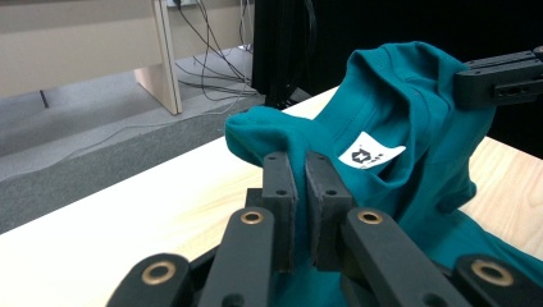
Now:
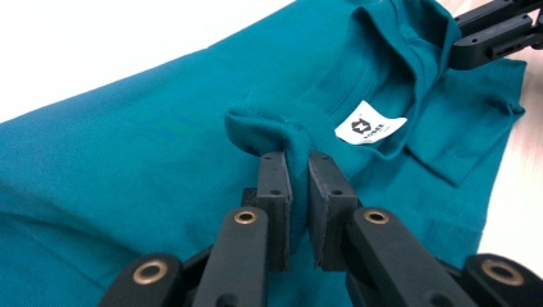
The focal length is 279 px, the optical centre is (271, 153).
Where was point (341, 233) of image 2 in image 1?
on the gripper
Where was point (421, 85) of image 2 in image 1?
moved
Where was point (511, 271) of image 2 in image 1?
on the gripper
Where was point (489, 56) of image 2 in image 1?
moved
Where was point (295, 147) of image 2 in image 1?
moved
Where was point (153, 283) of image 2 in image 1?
on the gripper
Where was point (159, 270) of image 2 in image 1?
on the gripper
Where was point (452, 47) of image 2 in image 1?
moved
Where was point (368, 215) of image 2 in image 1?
on the gripper
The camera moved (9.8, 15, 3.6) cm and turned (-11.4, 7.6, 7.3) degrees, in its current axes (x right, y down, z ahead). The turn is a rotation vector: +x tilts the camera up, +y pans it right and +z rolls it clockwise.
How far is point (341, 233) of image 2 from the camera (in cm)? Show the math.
In image 1: it moves with the camera, so can't triangulate
Depth by eye ~ 7.4 cm
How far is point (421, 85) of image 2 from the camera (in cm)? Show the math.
In image 1: it moved, so can't triangulate
Depth by eye ~ 17.2 cm
